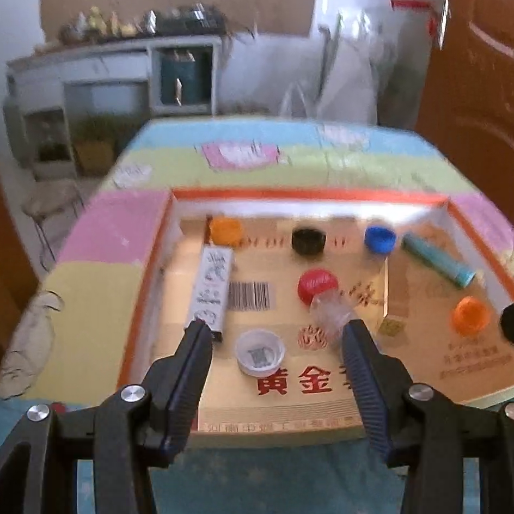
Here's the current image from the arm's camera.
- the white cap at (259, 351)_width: 0.031 metres
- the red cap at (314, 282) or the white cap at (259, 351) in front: The white cap
